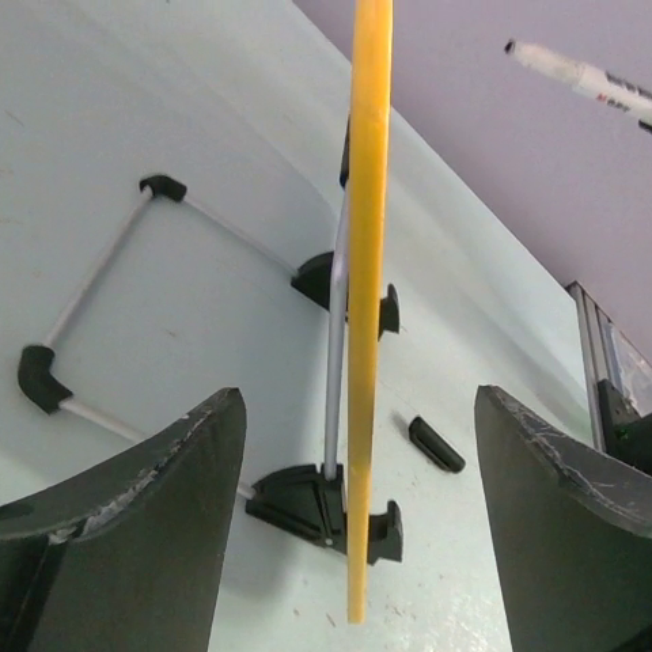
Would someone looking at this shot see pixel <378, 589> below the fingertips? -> yes
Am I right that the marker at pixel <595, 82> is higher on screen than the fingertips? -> yes
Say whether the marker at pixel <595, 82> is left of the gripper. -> no
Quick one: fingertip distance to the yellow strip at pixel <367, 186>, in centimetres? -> 6cm
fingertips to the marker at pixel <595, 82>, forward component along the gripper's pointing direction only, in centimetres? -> 13cm
